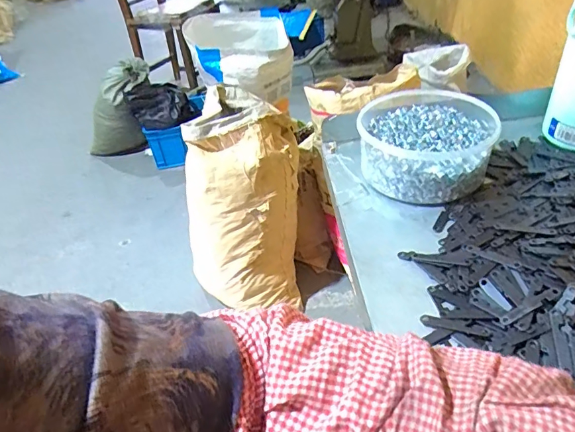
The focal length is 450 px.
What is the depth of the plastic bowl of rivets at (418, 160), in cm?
53.4
